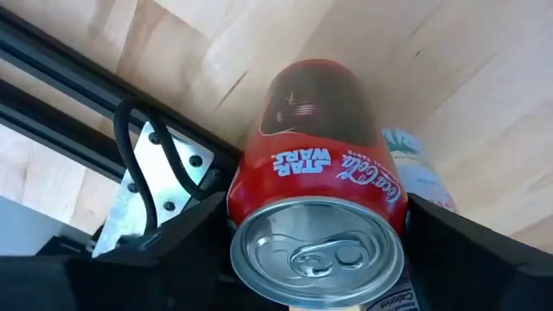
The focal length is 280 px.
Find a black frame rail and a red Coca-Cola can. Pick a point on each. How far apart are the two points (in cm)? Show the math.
Black frame rail: pixel (78, 78), depth ≈ 18.6 cm
Red Coca-Cola can: pixel (321, 186), depth ≈ 7.8 cm
Gap in the image plane ≈ 15.9 cm
Depth gap = 18.6 − 7.8 = 10.8 cm
Straight-line distance = √(gap in the image plane² + depth gap²) = √(15.9² + 10.8²) = 19.2 cm
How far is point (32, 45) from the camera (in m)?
0.179
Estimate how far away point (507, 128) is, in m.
0.188
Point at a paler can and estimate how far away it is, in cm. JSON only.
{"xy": [419, 168], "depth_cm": 15.7}
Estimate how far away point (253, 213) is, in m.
0.078
